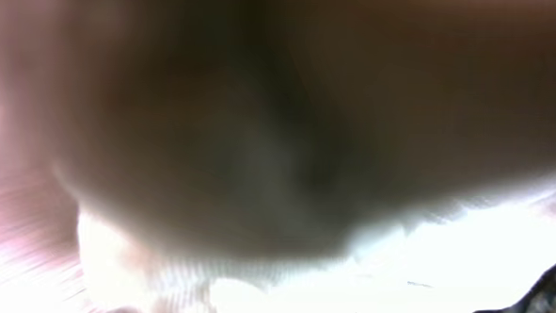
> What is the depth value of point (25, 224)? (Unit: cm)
6.7
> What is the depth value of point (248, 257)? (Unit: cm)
7.6
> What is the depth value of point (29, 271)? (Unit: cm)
7.1
